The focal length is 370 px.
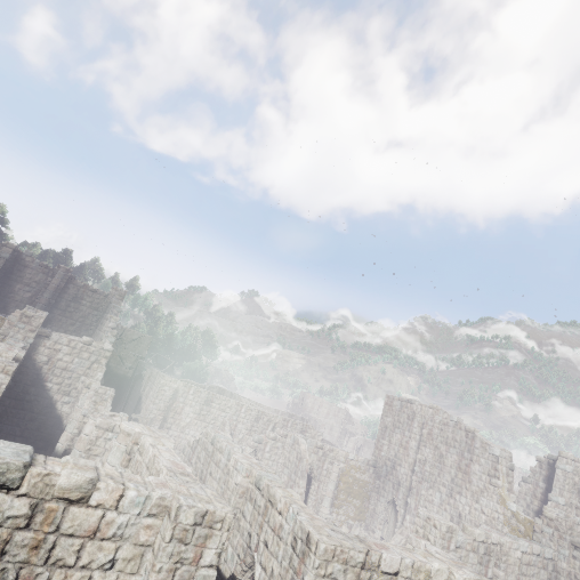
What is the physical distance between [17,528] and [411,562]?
9374 mm

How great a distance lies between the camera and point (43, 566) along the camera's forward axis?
6.23 metres

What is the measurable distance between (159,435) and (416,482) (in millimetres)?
25608

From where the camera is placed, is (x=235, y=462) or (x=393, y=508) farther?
(x=393, y=508)

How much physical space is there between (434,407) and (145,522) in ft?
96.4

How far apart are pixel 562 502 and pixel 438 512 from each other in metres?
9.54

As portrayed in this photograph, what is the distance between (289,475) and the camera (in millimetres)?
28209

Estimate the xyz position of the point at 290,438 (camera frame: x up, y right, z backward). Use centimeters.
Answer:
(-1176, -8, -2996)

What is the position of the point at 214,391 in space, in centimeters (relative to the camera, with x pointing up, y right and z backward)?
(-1116, -861, -4113)

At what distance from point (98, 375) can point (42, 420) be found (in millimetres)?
4016

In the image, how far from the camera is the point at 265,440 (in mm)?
29461

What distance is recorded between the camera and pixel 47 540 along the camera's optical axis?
6.26 m

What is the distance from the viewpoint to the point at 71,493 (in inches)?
254

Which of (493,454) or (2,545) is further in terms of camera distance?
(493,454)

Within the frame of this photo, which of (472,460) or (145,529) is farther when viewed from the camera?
(472,460)

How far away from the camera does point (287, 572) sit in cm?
941

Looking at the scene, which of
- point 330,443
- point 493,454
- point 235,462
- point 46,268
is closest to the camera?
point 235,462

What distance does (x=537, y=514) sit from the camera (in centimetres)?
3172

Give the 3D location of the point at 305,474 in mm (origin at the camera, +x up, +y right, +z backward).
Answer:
(-13287, 994, -27552)

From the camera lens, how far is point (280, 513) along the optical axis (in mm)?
11133

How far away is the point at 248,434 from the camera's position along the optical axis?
32.6 meters

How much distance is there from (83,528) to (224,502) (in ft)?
8.85

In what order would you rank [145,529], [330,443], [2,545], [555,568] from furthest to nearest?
[330,443] > [555,568] > [145,529] > [2,545]
